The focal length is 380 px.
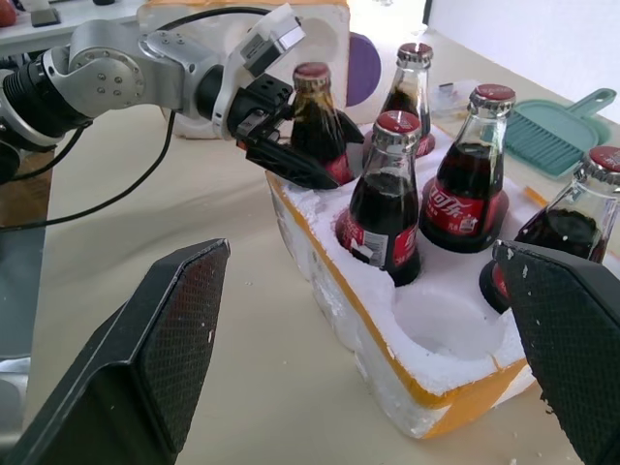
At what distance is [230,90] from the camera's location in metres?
0.302

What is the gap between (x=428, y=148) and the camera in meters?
0.351

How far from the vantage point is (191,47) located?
31.6 cm

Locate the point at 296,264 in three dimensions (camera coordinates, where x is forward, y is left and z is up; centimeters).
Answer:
(38.2, 1.0, -3.3)

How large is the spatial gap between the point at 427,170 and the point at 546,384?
0.276m

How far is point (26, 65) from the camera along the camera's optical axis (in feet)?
0.981

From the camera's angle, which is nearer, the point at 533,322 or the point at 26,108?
the point at 533,322

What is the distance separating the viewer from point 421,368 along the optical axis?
0.201m

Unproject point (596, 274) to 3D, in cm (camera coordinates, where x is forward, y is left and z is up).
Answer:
(7.1, -5.4, -0.8)

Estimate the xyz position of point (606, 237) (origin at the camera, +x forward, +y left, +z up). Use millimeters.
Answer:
(217, -172, -3)

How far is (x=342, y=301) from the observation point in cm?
27.5

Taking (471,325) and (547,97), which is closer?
(471,325)

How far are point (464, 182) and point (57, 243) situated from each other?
415 mm

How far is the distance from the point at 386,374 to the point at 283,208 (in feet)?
0.537

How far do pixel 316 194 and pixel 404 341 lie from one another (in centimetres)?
14.5

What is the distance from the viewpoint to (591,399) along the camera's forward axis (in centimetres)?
6.6

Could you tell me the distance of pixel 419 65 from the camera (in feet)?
1.010

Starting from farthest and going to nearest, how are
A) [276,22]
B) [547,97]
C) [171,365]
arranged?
1. [547,97]
2. [276,22]
3. [171,365]

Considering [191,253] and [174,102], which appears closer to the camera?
[191,253]

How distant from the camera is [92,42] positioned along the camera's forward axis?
0.283 metres

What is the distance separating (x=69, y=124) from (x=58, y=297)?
6.52 inches

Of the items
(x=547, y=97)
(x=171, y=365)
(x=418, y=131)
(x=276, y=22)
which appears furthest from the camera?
(x=547, y=97)

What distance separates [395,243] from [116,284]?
0.275 meters
